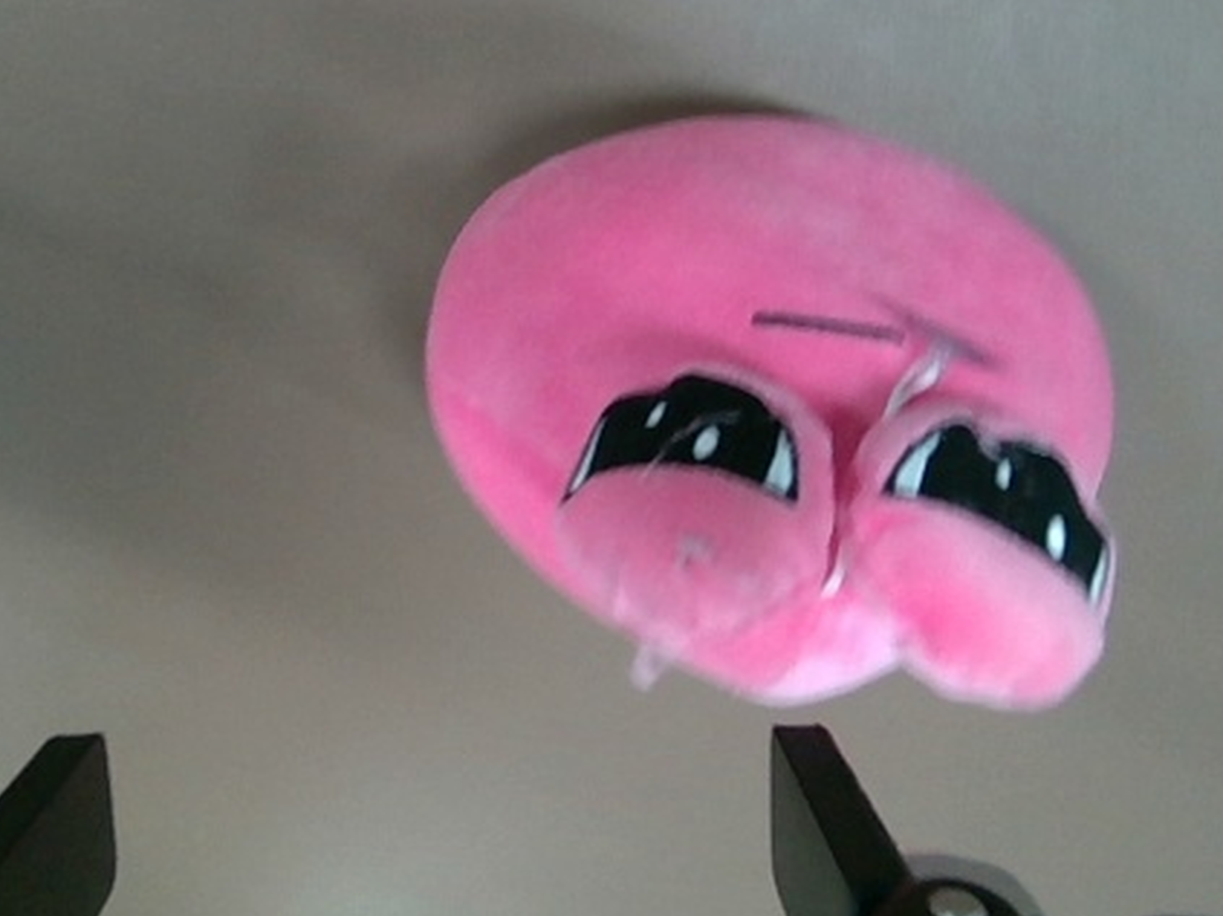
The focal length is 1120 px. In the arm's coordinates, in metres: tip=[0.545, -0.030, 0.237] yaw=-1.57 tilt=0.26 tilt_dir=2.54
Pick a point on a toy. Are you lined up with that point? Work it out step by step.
Toy: at (770, 382)
Where the gripper would land: (536, 436)
Offset right in the image ≈ 0.052 m
Offset up in the image ≈ 0.023 m
Image right, in the arm's axes = (cos(yaw), sin(yaw)) = (cos(-1.57), sin(-1.57)) = (0.001, -1.000)
Image up, in the arm's axes = (-sin(yaw), cos(yaw)) = (1.000, 0.001)
Move = offset right * image right + offset up * image up = 0.052 * (0.001, -1.000) + 0.023 * (1.000, 0.001) = (0.023, -0.052) m
New position = tip + move = (0.545, -0.030) + (0.023, -0.052) = (0.568, -0.082) m
Distance to move = sqrt(0.023^2 + (-0.052)^2) = 0.057 m
Lined up (within 0.02 m)? 0.057 >= 0.02, so no
